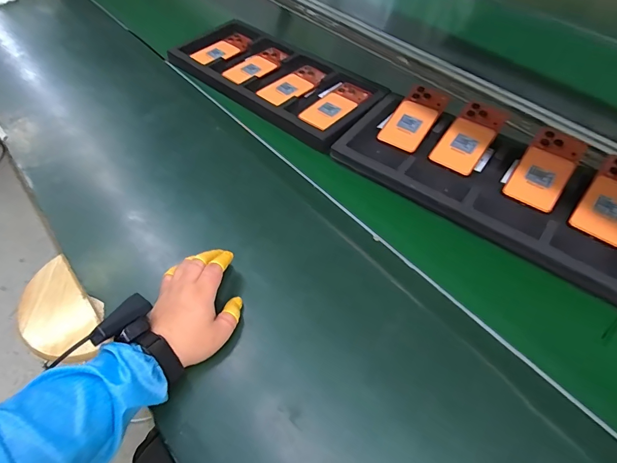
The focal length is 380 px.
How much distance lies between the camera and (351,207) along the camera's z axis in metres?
0.742

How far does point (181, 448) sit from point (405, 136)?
0.612m

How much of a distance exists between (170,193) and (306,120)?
11.96 inches

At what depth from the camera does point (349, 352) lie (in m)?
0.496

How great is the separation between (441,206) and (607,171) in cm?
27.5

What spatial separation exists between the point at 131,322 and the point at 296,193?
364 millimetres

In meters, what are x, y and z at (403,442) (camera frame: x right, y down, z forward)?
(0.108, 0.246, 0.449)

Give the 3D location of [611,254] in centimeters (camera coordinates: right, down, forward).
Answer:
(45.2, 3.3, 60.5)

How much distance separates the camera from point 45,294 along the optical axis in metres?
0.828

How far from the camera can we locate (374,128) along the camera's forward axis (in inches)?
29.03

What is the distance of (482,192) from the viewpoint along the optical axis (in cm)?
63.8

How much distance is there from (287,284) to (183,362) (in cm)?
17.9

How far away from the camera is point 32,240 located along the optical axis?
1.405m

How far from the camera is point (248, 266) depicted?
56.6cm

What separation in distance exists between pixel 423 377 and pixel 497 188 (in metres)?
0.353

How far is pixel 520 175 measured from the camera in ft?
2.169

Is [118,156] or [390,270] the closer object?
[390,270]

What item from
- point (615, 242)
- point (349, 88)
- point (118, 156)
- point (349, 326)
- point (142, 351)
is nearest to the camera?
point (142, 351)

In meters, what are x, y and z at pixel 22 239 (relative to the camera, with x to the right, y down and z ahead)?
(-1.130, 0.029, 1.404)

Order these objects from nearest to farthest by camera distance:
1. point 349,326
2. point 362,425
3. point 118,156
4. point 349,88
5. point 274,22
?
point 362,425, point 349,326, point 118,156, point 349,88, point 274,22

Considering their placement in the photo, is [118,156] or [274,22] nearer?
[118,156]

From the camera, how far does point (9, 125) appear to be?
0.759 m

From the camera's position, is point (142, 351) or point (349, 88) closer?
point (142, 351)
